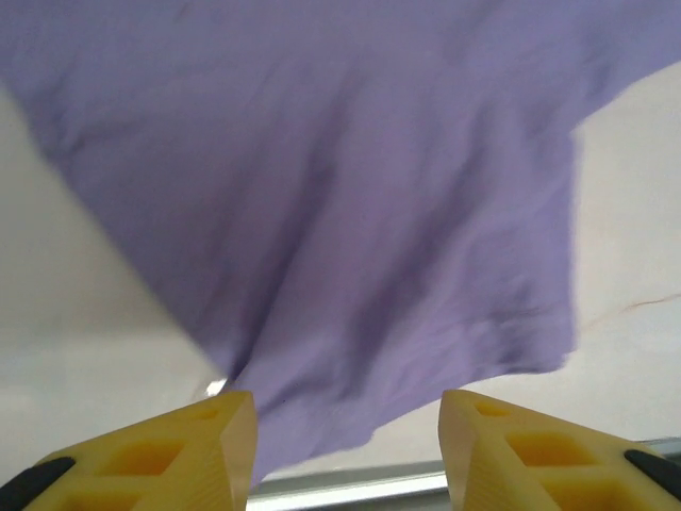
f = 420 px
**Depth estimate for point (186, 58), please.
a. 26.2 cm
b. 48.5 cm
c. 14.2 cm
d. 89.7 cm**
c

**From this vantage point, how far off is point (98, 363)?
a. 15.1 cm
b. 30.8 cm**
a

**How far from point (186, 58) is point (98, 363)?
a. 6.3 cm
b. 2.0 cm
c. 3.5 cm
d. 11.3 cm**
d

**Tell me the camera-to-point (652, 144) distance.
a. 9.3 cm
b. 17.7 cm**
b

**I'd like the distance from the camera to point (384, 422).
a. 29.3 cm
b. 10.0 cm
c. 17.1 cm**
c

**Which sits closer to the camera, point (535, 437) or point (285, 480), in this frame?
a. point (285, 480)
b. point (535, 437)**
b

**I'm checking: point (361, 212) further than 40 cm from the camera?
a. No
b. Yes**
a

